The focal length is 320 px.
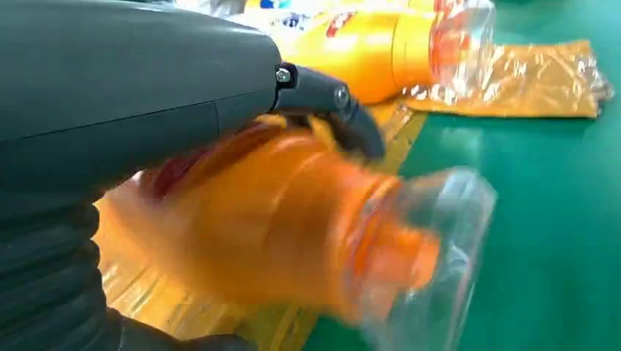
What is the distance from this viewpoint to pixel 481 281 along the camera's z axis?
146 mm

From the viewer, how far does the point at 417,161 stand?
228 mm

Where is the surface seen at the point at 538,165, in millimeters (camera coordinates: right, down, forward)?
(142, -7, 197)

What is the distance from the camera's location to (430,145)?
0.778 ft

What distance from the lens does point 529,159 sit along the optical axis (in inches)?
8.00

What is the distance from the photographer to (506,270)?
14.7 cm

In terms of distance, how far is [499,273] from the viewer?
0.482 feet

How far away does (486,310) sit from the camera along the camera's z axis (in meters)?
0.135

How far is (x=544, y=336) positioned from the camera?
122 millimetres

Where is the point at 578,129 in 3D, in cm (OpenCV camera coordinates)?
(18.3, -3.3, 21.6)

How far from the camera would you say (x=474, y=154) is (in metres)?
0.219
